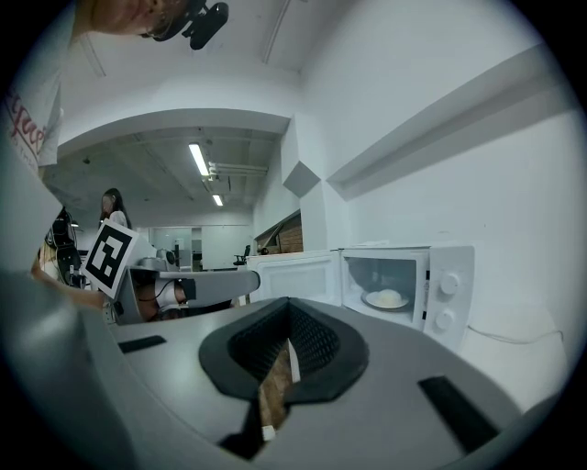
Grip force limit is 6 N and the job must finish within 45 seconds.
Q1. Which of the surface at (x=295, y=133) and the surface at (x=217, y=223) is at the greater distance from the camera? Answer in a sentence.
A1. That would be the surface at (x=217, y=223).

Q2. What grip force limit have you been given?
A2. 6 N

Q3. Need depth of the plate near (x=373, y=297) from the camera. Tell me briefly.
A3. Somewhere near 43.3 cm.

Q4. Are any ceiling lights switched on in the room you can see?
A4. Yes, there are lit ceiling lights in the background.

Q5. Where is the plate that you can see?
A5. The plate is inside the open microwave.

Q6. Of the two, the surface at (x=238, y=221) and the surface at (x=201, y=296), which one is farther back? Tell me briefly.
A6. the surface at (x=238, y=221)

Q7. What's the camera's distance to the surface at (x=307, y=108)? Tell me briefly.
A7. 109.1 cm from the camera.

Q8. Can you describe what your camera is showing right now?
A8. My camera shows a fisheye view of a white-walled room with a gripper in front, an open white appliance to the right, and people and a black-and-white marker to the left.

